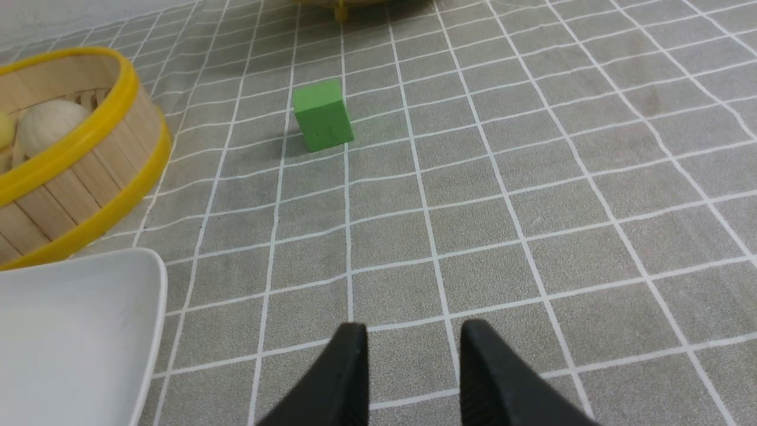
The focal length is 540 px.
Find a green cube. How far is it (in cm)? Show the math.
Pixel: (322, 116)
Opposite edges: (313, 84), (330, 146)
Size in the image = sqrt((330 - 313)**2 + (146 - 84)**2) = 64 px
True size ~ 4.9 cm
Depth = focal length * true size / size in the image = 540 * 4.9 / 64 = 41.3 cm
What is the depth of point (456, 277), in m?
0.284
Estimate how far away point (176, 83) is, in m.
0.549
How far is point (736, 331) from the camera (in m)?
0.230
